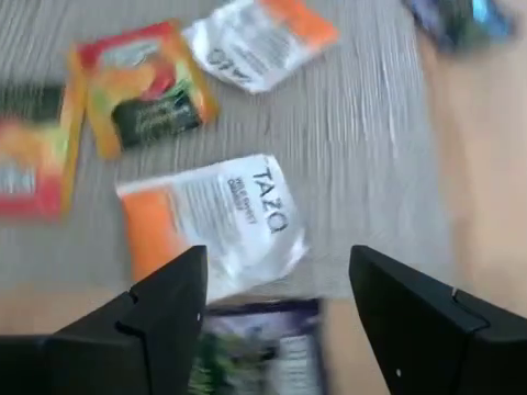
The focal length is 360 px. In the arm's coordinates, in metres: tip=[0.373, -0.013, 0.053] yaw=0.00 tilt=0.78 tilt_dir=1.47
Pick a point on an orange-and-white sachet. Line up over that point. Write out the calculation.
Orange-and-white sachet: at (212, 225)
Going straight down, the gripper lands at: (260, 292)
Gap right in the image: about -0.023 m
Gap up in the image: about 0.031 m
Image right, in the arm's axes = (cos(yaw), sin(yaw)) = (cos(0.00), sin(0.00)) = (1.000, 0.000)
Image up, in the arm's axes = (-sin(yaw), cos(yaw)) = (0.000, 1.000)
Move = gap right * image right + gap up * image up = -0.023 * (1.000, 0.000) + 0.031 * (0.000, 1.000) = (-0.023, 0.031) m
Goal = tip + move = (0.373, -0.013) + (-0.023, 0.031) = (0.350, 0.018) m
Length of the move = sqrt((-0.023)^2 + 0.031^2) = 0.039 m
Lined up already (within 0.02 m)? 0.039 >= 0.02, so no
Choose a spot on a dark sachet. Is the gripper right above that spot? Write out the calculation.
Dark sachet: at (255, 346)
Going straight down, the gripper lands at: (260, 292)
Gap right in the image: about -0.002 m
Gap up in the image: about -0.023 m
Image right, in the arm's axes = (cos(yaw), sin(yaw)) = (cos(0.00), sin(0.00)) = (1.000, 0.000)
Image up, in the arm's axes = (-sin(yaw), cos(yaw)) = (0.000, 1.000)
Move = gap right * image right + gap up * image up = -0.002 * (1.000, 0.000) + (-0.023) * (0.000, 1.000) = (-0.002, -0.023) m
Goal = tip + move = (0.373, -0.013) + (-0.002, -0.023) = (0.371, -0.036) m
Length of the move = sqrt((-0.002)^2 + (-0.023)^2) = 0.023 m
Lined up (within 0.02 m)? 0.023 >= 0.02, so no
